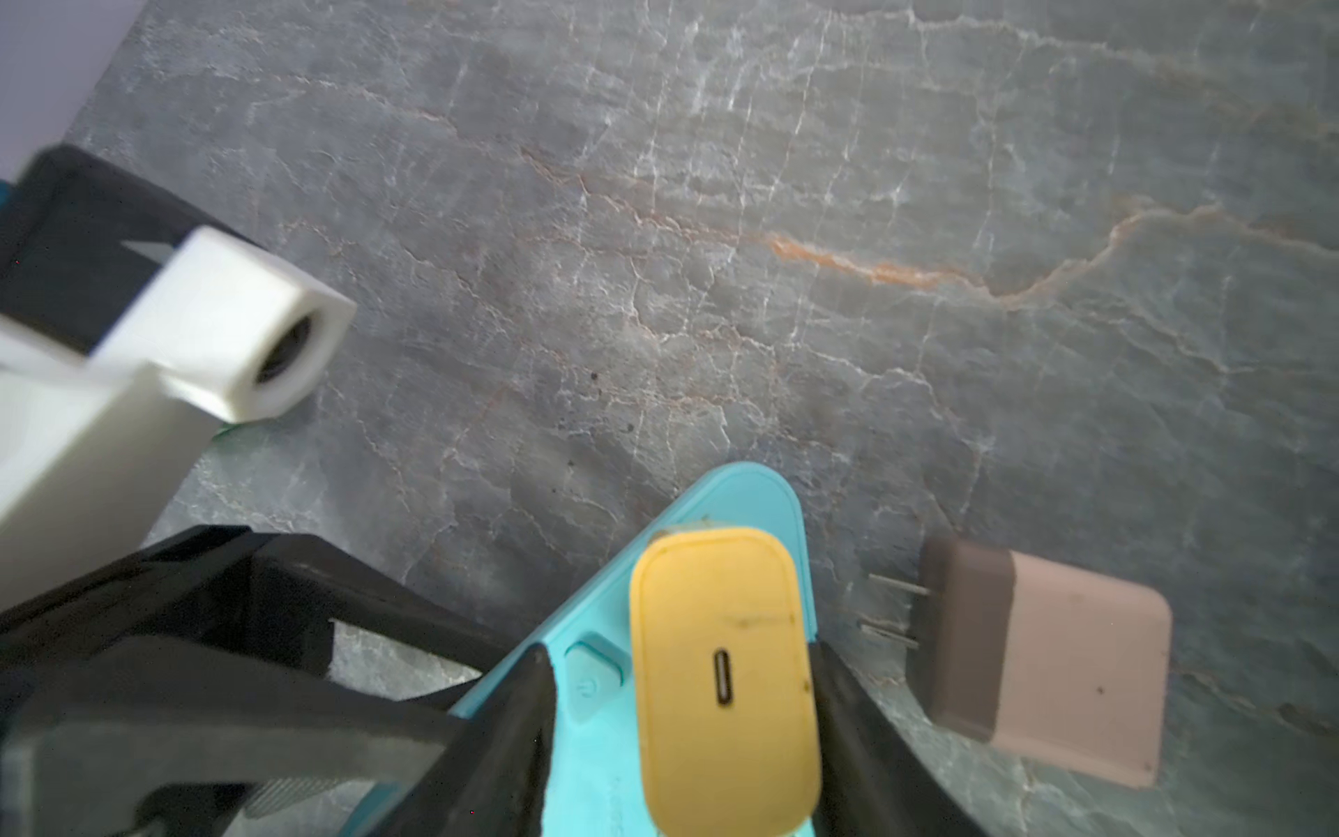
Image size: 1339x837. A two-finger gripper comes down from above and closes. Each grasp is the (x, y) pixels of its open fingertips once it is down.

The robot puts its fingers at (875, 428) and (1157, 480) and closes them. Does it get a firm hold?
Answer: No

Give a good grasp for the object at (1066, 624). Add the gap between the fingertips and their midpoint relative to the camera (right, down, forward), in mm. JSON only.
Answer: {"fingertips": [[874, 599], [1172, 683]], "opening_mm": 68, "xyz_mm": [89, 56, 122]}

